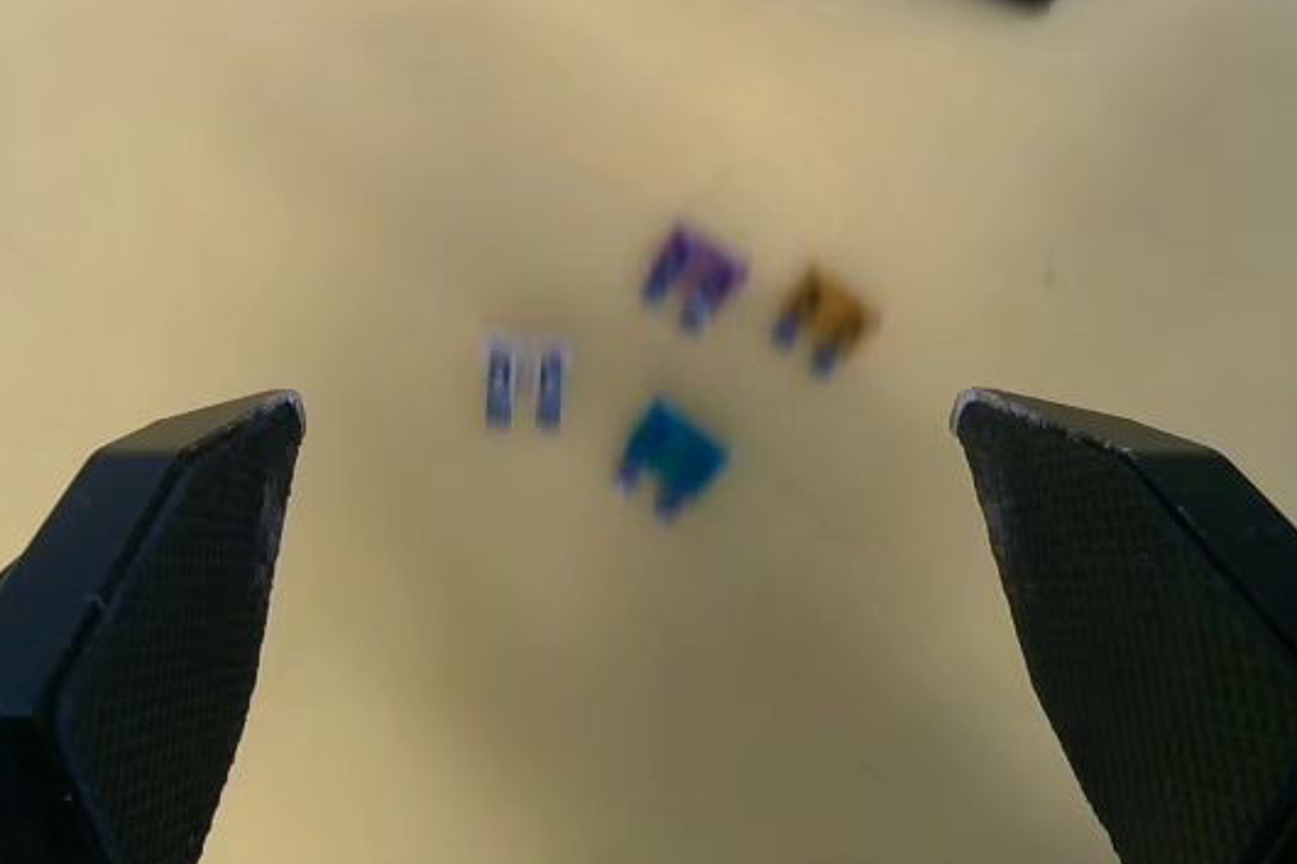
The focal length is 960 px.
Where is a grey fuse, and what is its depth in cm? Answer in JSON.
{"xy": [522, 383], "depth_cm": 19.7}
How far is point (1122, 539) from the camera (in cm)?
7.4
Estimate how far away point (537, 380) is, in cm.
19.8
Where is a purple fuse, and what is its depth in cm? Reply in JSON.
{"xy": [693, 270], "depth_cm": 20.4}
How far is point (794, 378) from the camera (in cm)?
20.0
